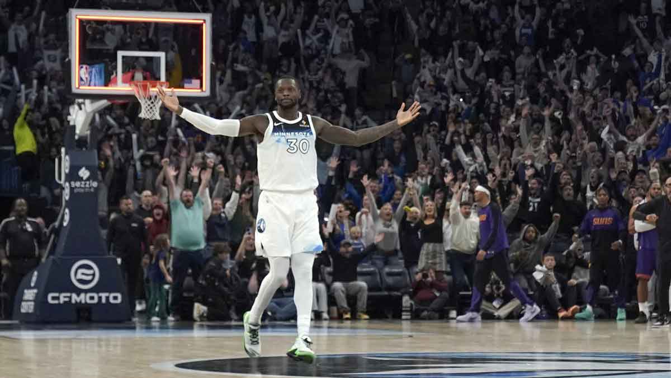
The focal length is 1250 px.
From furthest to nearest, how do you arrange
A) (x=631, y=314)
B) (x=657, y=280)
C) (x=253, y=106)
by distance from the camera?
1. (x=253, y=106)
2. (x=631, y=314)
3. (x=657, y=280)

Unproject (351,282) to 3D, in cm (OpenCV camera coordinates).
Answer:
(26, 147, 1969)

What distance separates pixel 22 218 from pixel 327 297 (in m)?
4.90

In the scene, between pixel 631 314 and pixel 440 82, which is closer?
pixel 631 314

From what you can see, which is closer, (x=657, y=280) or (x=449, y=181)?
(x=657, y=280)

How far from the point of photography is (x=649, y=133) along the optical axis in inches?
938

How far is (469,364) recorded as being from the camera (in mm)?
9914

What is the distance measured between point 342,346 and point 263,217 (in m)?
2.57

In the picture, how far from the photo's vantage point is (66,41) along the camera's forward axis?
26000mm

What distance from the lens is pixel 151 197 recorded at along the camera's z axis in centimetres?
1983

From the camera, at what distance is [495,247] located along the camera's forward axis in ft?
59.8

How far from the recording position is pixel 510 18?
29.4m

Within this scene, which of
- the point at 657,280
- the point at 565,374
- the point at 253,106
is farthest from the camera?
the point at 253,106

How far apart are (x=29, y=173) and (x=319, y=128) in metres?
13.2

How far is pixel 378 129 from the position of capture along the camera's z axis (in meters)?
10.3

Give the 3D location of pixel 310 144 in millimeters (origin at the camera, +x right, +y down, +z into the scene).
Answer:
(-203, -365, 10195)

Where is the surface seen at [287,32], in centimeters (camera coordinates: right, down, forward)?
(-107, -351, 2806)

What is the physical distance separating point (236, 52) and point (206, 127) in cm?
1726

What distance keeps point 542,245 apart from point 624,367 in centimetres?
1039

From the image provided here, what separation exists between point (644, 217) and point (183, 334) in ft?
22.0

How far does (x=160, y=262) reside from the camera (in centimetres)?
1866

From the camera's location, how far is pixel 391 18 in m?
29.6
